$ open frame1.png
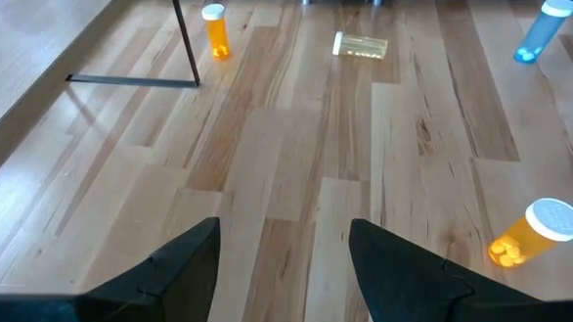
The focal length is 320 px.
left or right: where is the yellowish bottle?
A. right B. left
A.
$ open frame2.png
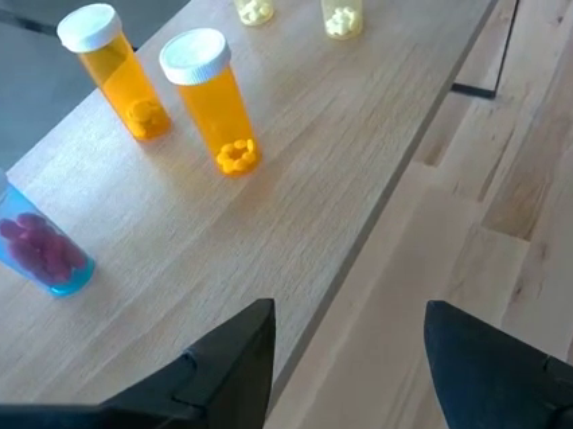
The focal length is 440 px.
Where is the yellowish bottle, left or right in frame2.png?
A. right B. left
B.
